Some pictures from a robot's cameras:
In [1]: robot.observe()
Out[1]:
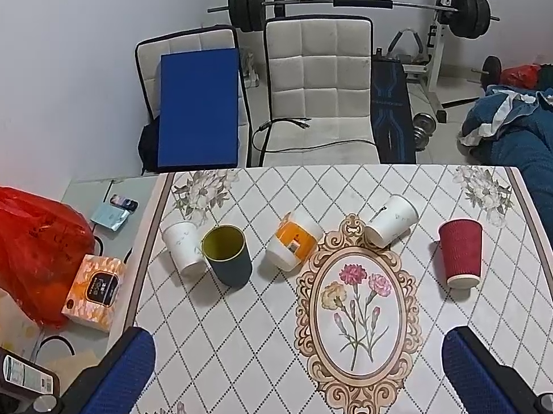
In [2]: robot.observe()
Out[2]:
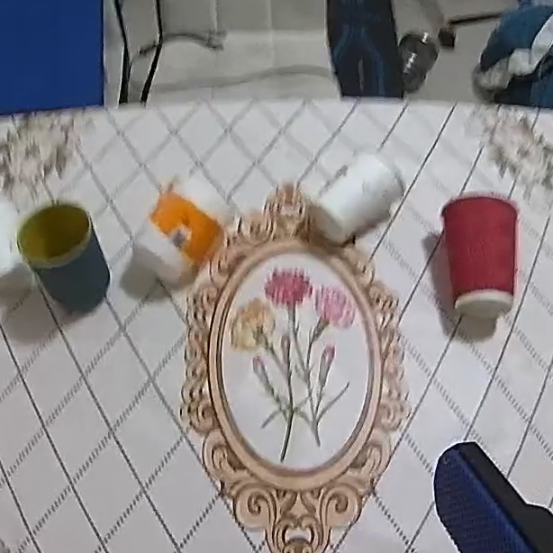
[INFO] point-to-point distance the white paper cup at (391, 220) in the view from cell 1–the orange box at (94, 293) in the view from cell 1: 557 millimetres
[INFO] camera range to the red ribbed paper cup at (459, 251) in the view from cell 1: 556 millimetres
